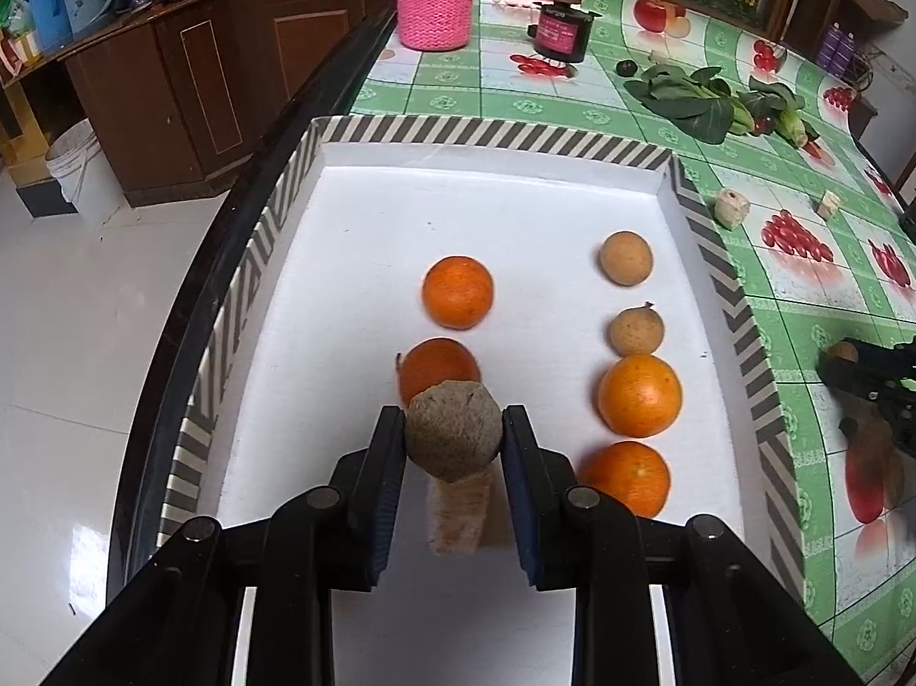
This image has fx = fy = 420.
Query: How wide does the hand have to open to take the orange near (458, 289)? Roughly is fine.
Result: 1in
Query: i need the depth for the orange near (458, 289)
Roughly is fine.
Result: 7in
